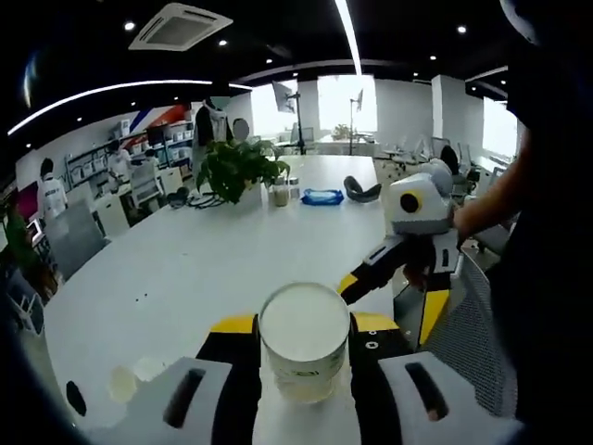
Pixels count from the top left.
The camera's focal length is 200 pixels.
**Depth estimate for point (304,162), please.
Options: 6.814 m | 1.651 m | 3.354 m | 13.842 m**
1.651 m

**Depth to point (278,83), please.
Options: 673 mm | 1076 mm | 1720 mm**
1720 mm

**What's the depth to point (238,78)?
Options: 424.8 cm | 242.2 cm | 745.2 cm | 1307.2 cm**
424.8 cm

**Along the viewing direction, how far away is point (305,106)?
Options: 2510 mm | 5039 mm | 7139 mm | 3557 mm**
5039 mm

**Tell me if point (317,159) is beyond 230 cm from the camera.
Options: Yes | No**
No

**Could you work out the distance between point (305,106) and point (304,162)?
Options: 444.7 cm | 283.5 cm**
444.7 cm

